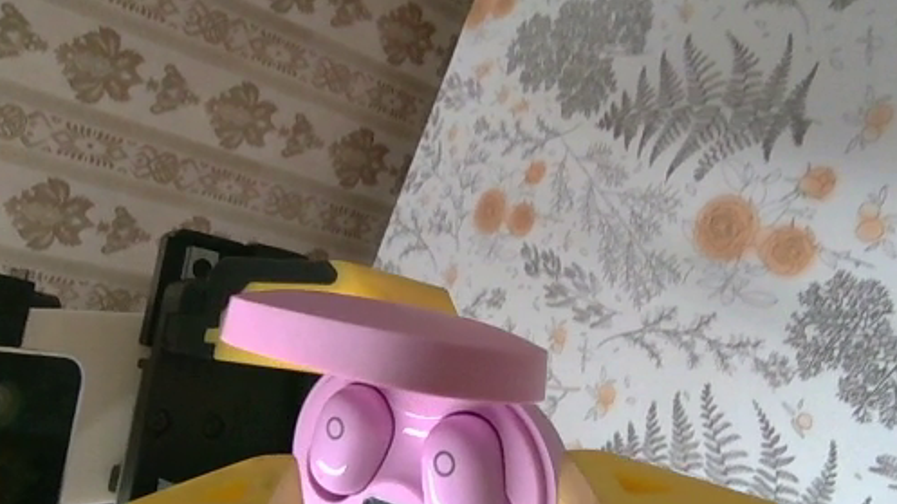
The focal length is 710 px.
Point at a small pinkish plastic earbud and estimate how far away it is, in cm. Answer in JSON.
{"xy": [462, 461], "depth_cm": 12.0}
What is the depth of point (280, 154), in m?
0.726
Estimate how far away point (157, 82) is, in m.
0.649
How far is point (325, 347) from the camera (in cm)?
10.3
